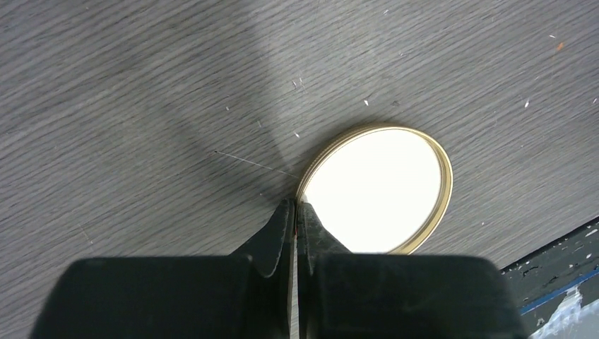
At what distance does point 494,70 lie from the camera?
148mm

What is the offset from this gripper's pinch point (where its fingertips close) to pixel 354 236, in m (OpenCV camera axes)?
(0.033, 0.019, 0.021)

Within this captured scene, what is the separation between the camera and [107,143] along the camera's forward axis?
0.116m

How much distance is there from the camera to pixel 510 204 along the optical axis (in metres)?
0.195

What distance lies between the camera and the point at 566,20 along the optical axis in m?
0.146

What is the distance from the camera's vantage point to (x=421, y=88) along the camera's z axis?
142mm

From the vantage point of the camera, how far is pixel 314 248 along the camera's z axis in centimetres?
8.7

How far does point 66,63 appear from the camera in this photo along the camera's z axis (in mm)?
102

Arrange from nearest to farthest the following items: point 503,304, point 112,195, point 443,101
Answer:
point 503,304
point 112,195
point 443,101

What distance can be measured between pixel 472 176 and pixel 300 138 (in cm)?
10.8

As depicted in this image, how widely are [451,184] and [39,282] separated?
206mm

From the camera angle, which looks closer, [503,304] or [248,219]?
[503,304]

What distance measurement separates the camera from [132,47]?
0.344ft

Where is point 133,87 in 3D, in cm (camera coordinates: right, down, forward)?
(-6.1, -3.0, 11.0)

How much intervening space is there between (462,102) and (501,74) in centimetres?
2.4

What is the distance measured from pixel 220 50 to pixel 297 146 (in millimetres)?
51

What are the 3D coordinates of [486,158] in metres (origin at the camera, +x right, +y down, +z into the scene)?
(0.106, -0.007, 0.172)

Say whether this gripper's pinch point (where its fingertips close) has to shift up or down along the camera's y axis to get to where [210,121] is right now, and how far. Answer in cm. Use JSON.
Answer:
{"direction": "up", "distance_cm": 3.8}

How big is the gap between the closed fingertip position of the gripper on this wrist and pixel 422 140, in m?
0.072

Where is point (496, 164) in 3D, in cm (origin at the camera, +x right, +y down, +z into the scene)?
(11.5, -0.4, 17.6)

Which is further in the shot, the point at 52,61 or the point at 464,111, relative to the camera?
the point at 464,111

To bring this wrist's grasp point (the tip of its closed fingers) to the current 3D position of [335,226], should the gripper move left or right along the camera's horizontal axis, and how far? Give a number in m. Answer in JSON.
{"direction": "right", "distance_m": 0.022}

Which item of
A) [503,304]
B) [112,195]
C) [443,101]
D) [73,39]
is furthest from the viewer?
[443,101]

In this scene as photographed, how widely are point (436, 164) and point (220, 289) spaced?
153mm

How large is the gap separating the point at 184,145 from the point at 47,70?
0.164 ft

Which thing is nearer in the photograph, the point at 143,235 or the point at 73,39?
the point at 73,39

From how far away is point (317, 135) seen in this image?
138mm
